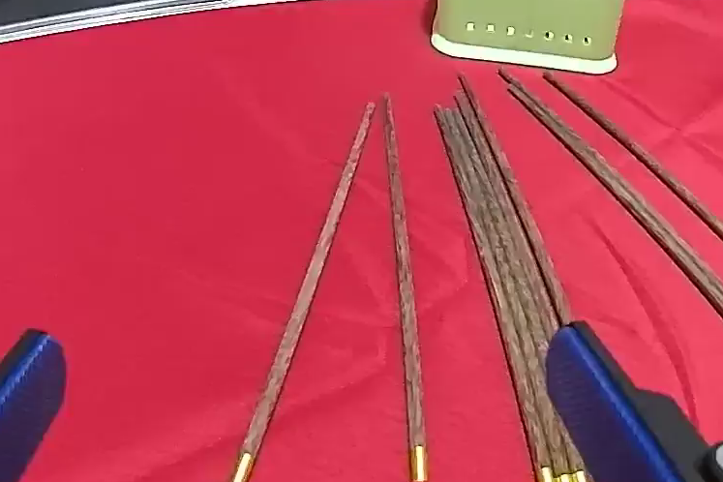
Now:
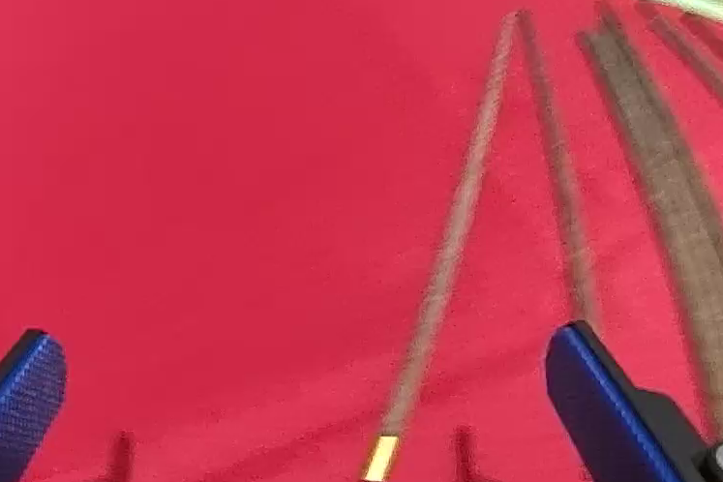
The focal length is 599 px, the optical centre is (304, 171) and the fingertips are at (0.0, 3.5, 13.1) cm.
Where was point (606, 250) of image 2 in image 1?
[434, 301]
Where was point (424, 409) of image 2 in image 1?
[274, 435]
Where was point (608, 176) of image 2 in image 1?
[446, 236]
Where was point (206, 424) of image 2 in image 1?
[127, 448]
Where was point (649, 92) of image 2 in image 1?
[488, 159]
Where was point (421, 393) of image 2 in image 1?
[270, 422]
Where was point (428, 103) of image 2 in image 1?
[305, 180]
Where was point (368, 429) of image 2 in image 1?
[235, 449]
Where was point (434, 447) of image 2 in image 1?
[284, 462]
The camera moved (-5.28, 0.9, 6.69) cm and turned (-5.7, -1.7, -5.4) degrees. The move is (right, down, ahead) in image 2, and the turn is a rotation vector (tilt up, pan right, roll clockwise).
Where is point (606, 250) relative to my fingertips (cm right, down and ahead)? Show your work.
Same point in image 1: (434, 301)
Lens distortion: too large to triangulate
Estimated depth ≈ 21.3 cm
Right of the camera ≈ 11.9 cm
Down from the camera ≈ 3.1 cm
Offset = (right, down, depth) - fingertips = (11.9, 3.1, 21.3) - (0.0, 3.5, 13.1) = (11.9, -0.4, 8.2) cm
Would closing now pinch that exact spot? no
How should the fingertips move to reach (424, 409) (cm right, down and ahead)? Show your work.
Same point in image 1: (274, 435)
Lens distortion: too large to triangulate
Estimated depth ≈ 18.0 cm
Right of the camera ≈ 3.9 cm
Down from the camera ≈ 7.7 cm
Offset = (right, down, depth) - fingertips = (3.9, 7.7, 18.0) - (0.0, 3.5, 13.1) = (3.9, 4.2, 4.9) cm
Would closing now pinch that exact spot? no
